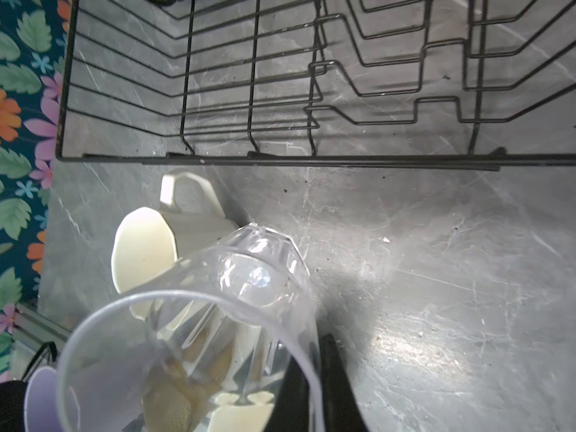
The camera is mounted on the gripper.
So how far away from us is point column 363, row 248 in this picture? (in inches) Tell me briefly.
I'd estimate 9.4 inches.
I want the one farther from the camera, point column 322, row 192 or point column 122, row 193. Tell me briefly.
Point column 122, row 193.
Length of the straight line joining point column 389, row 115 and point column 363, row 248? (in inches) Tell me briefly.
Straight line: 5.0 inches.
